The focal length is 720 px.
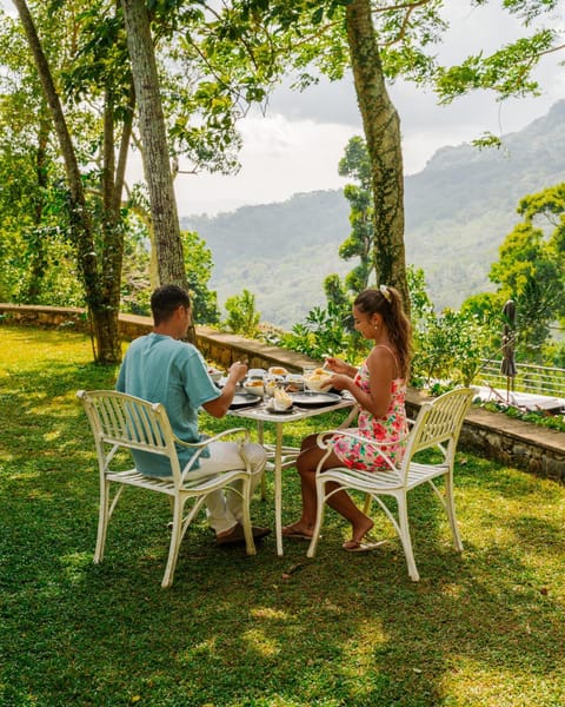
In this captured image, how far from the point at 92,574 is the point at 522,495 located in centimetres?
261

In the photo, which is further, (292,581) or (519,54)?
(519,54)

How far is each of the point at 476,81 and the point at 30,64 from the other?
934cm

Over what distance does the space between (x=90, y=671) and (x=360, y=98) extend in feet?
17.5

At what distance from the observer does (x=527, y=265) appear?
34.3 metres

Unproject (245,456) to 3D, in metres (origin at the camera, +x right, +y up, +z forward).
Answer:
(-0.18, -0.50, 3.45)

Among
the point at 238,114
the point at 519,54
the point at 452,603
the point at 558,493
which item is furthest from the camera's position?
the point at 519,54

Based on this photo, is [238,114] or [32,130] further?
[32,130]

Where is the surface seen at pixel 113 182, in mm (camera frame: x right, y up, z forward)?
(-2100, 2129, 8898)

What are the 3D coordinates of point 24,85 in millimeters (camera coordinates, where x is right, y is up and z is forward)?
(-5381, 5577, 14906)

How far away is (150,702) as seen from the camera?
2389mm

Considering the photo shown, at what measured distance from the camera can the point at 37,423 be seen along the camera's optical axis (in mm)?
6230

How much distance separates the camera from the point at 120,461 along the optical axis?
17.1ft

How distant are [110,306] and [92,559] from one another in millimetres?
5274

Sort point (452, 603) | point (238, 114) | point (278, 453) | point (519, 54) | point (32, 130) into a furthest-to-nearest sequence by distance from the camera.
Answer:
point (32, 130) > point (519, 54) > point (238, 114) > point (278, 453) > point (452, 603)

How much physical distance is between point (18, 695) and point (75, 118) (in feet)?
46.2

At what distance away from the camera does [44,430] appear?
6008 millimetres

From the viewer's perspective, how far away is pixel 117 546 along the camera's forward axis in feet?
12.2

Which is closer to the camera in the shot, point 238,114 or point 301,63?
point 238,114

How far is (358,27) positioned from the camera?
6.23 metres

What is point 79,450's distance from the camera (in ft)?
17.9

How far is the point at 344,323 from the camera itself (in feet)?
27.9

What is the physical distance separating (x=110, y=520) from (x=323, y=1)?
375 centimetres
